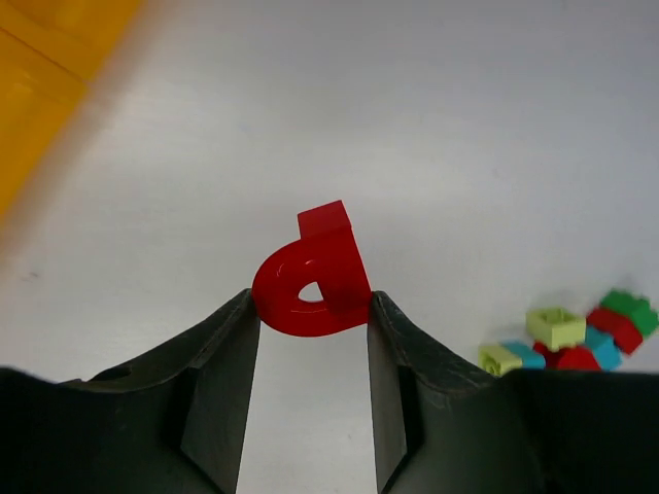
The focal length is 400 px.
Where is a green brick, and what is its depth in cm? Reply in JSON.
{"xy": [554, 326], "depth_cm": 31.3}
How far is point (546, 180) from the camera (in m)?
0.32
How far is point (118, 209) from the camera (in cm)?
25.9
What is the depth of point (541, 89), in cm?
29.8
